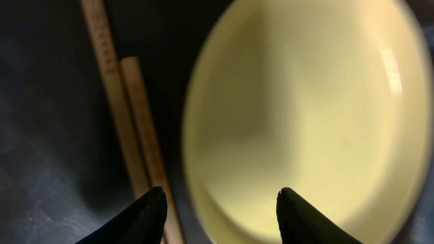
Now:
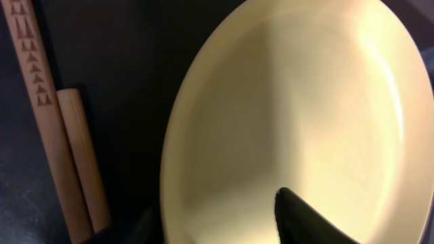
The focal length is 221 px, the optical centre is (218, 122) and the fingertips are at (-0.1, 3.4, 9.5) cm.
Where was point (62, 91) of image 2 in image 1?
[124, 59]
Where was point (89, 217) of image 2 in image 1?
[145, 162]
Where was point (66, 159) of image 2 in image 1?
[126, 116]
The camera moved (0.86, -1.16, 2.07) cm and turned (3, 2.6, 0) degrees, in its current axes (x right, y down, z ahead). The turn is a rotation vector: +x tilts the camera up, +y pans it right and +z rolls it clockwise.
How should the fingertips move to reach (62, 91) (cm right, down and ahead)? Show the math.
Match in image 1: (124, 59)
Lens distortion: small
With the camera's turn undone = (124, 59) rotated by (-3, -2.6, 0) degrees = (113, 70)
Shift in x = 113 - 62 = 51 px
Pixels from centre = 113 - 218 = -105 px
Depth = (focal length · move right - pixels from centre · move ahead) / shift = (221 · 0.86 - (-105) · 2.07) / 51 = (190.06 - (-217.35)) / 51 = 407.41 / 51 = 8.0 cm
Right of the camera = (x - centre x) · depth / focal length = (62 - 218) · 8.0 / 221 = -5.6 cm
Down from the camera = (y - centre y) · depth / focal length = (91 - 122) · 8.0 / 221 = -1.1 cm
From the fingertips = (right, down, depth) - fingertips = (-5.6, -1.1, 8.0) - (-0.1, 3.4, 9.5) = (-5.5, -4.5, -1.5) cm
Between the fingers? no
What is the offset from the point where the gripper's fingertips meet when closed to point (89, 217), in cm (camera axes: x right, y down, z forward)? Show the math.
Match in image 1: (145, 162)
Lens distortion: small
With the camera's turn undone = (145, 162) rotated by (-3, -2.6, 0) degrees = (133, 175)
Shift in x = 133 - 89 = 44 px
Pixels from centre = 133 - 218 = -85 px
Depth = (focal length · move right - pixels from centre · move ahead) / shift = (221 · 0.86 - (-85) · 2.07) / 44 = (190.06 - (-175.95)) / 44 = 366.01 / 44 = 8.3 cm
Right of the camera = (x - centre x) · depth / focal length = (89 - 218) · 8.3 / 221 = -4.8 cm
Down from the camera = (y - centre y) · depth / focal length = (217 - 122) · 8.3 / 221 = 3.6 cm
From the fingertips = (right, down, depth) - fingertips = (-4.8, 3.6, 8.3) - (-0.1, 3.4, 9.5) = (-4.7, 0.2, -1.2) cm
Between the fingers? maybe
